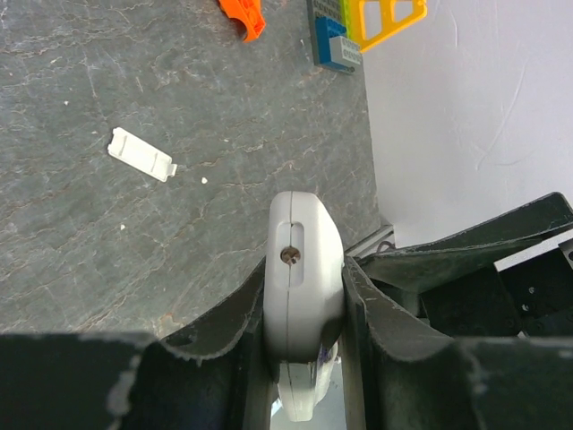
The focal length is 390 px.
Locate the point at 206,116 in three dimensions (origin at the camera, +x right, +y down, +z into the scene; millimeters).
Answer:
(-79, -98, 390)

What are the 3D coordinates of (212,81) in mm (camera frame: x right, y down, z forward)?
(-74, -135, 398)

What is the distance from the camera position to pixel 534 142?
2.120 feet

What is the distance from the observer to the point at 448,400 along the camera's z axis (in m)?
0.039

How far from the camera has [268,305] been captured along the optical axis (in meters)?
0.098

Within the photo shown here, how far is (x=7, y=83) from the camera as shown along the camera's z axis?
0.250 metres

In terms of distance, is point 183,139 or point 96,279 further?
point 183,139

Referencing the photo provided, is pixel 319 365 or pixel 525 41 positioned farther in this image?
pixel 525 41

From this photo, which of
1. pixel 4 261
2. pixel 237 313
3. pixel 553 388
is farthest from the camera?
pixel 4 261

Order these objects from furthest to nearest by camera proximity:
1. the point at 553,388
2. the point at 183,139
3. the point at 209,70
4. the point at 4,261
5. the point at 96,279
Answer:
the point at 209,70, the point at 183,139, the point at 96,279, the point at 4,261, the point at 553,388

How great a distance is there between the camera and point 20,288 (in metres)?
0.252

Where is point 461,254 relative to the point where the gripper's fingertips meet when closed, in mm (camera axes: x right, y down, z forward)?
(83, 1, 47)

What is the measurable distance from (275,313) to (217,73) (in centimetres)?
35.7

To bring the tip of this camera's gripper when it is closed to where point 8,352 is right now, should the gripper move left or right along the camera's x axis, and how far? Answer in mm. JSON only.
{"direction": "left", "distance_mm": 33}

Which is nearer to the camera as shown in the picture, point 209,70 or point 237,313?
point 237,313

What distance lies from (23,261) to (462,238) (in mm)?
266

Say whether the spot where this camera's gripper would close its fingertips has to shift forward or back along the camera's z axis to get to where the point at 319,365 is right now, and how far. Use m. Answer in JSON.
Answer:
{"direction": "back", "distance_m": 0.044}

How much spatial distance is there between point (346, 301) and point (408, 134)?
0.719 meters

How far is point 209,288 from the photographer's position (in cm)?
38.7

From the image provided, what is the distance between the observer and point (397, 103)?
762mm

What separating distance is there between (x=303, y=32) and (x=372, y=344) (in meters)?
0.563

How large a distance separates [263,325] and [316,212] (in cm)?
3.3

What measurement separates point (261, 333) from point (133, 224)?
25.4cm

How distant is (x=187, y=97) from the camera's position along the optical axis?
1.214 feet

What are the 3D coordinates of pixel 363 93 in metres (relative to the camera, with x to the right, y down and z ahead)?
(0.150, -0.233, 0.733)

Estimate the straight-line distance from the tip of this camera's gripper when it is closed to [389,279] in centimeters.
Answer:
7.8

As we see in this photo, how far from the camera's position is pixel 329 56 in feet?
1.838
